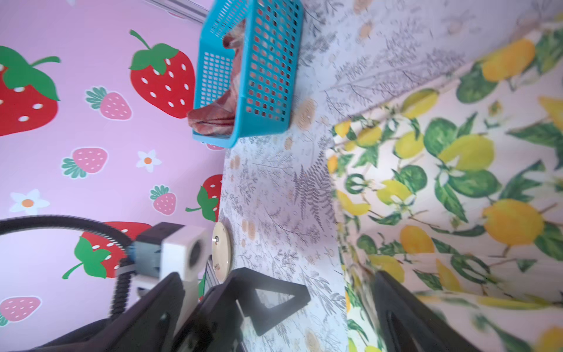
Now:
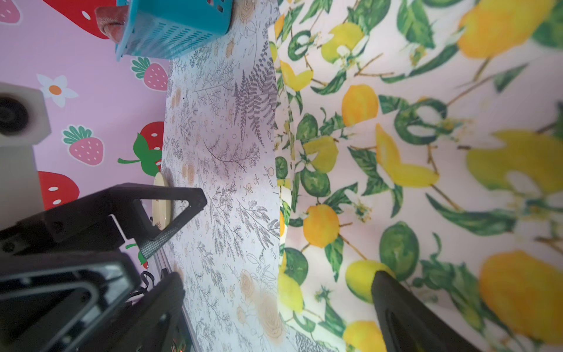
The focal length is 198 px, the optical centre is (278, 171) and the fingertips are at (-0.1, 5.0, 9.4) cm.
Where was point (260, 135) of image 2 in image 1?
[319, 220]
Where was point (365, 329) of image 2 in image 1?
out of view
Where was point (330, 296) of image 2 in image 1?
out of view
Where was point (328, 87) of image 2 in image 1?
[385, 220]
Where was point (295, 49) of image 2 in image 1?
[351, 185]
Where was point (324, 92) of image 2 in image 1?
[382, 222]
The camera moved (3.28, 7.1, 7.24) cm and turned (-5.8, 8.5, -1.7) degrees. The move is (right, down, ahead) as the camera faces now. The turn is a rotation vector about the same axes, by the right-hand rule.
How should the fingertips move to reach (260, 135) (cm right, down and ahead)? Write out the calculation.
Same point in image 1: (319, 220)
Lens distortion: small, but non-square pixels can throw off triangulation
Depth ≈ 20.4 cm
Right of the camera ≈ -1.8 cm
Down from the camera ≈ -3.5 cm
From the fingertips = (right, down, depth) - fingertips = (-1.8, -3.5, 20.4) - (-0.1, 5.0, 9.4) = (-1.7, -8.5, 11.0) cm
Is that point where the fingertips would close? no
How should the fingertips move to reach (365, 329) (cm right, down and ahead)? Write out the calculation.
Same point in image 1: out of view, so can't triangulate
Depth ≈ 10.0 cm
Right of the camera ≈ 4.4 cm
Down from the camera ≈ 7.5 cm
From the fingertips = (right, down, depth) - fingertips = (4.4, 7.5, 10.0) - (-0.1, 5.0, 9.4) = (4.5, 2.5, 0.6) cm
Is that point where the fingertips would close? no
